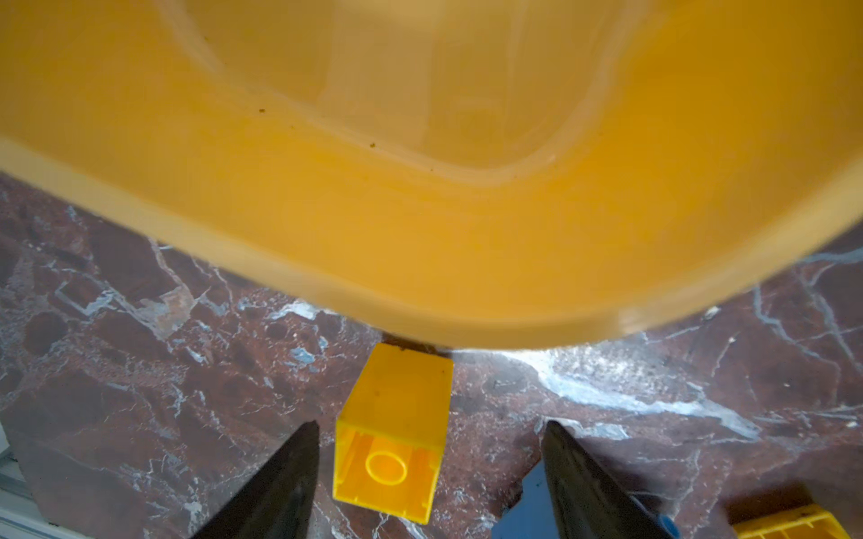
Within 3cm, is the end effector aimed at the yellow tub @ (492, 173)? Return JSON.
Answer: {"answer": false}
Tell me the along-axis distance from the gripper's tips to the yellow tub @ (492, 173). In cm, please. Return JSON.
Answer: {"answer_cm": 3.2}
